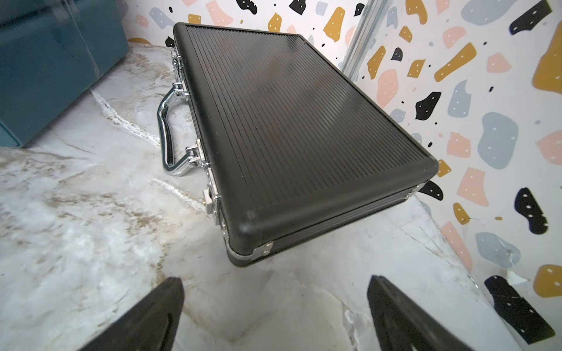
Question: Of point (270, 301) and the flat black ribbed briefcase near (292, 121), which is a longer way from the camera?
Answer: The flat black ribbed briefcase near (292, 121).

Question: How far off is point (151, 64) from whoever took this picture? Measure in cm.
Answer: Roughly 30.3 centimeters from the viewpoint.

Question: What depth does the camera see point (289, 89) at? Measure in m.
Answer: I'd say 0.211 meters.

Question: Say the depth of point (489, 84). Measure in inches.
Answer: Its depth is about 9.1 inches.

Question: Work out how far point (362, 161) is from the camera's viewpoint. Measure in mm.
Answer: 163 millimeters.

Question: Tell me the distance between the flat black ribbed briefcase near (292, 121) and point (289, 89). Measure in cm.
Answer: Best guess: 5.3 centimeters.

